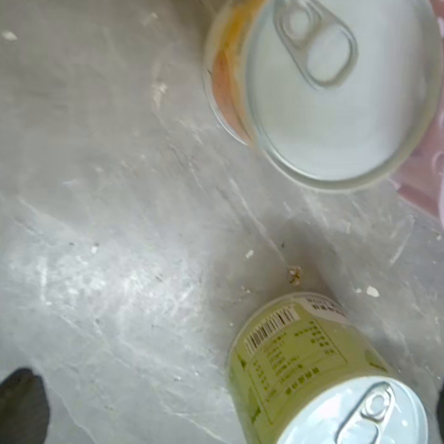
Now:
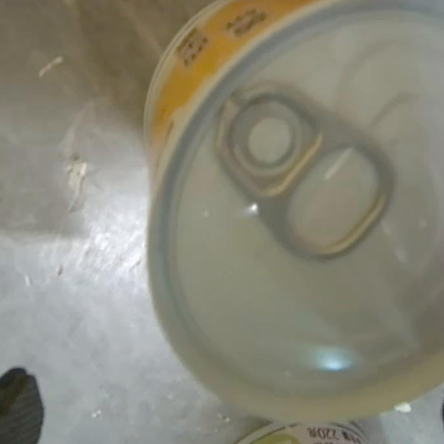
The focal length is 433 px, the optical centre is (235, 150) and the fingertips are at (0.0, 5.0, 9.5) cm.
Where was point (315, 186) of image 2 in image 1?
[319, 47]
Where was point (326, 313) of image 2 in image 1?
[324, 120]
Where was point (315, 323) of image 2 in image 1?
[319, 127]
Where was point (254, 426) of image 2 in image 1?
[267, 298]
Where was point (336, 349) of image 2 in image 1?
[331, 146]
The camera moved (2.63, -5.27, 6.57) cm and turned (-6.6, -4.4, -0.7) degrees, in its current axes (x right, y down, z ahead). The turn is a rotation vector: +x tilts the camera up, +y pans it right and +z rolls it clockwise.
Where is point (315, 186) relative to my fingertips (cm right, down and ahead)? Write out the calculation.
Same point in image 1: (319, 47)
Lens distortion: small
Without the rotation = (319, 47) rotated by (6.6, 4.4, 0.7) degrees = (359, -9)
Disparity in y = -9 - 186 = -195 px
Pixels from centre = -9 - 150 = -159 px
Depth = (focal length × move down - pixels from centre × move ahead) / disparity = (433 × (-5.27) - (-159) × 6.57) / (-195) = (-2281.91 - (-1044.63)) / (-195) = -1237.28 / (-195) = 6.3 cm
Right of the camera = (x - centre x) × depth / focal length = (315 - 235) × 6.3 / 433 = 1.2 cm
Down from the camera = (y - centre y) × depth / focal length = (186 - 150) × 6.3 / 433 = 0.5 cm
From the fingertips = (right, down, depth) - fingertips = (1.2, 0.5, 6.3) - (0.0, 5.0, 9.5) = (1.2, -4.5, -3.2) cm
Between the fingers? no
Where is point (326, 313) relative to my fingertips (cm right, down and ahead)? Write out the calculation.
Same point in image 1: (324, 120)
Lens distortion: small
Without the rotation = (324, 120) rotated by (6.6, 4.4, 0.7) degrees = (362, 69)
Disparity in y = 69 - 313 = -244 px
Pixels from centre = 69 - 150 = -81 px
Depth = (focal length × move down - pixels from centre × move ahead) / disparity = (433 × (-5.27) - (-81) × 6.57) / (-244) = (-2281.91 - (-532.17)) / (-244) = -1749.74 / (-244) = 7.2 cm
Right of the camera ≈ 1.5 cm
Down from the camera ≈ 2.5 cm
From the fingertips = (right, down, depth) - fingertips = (1.5, 2.5, 7.2) - (0.0, 5.0, 9.5) = (1.5, -2.5, -2.3) cm
Between the fingers? no
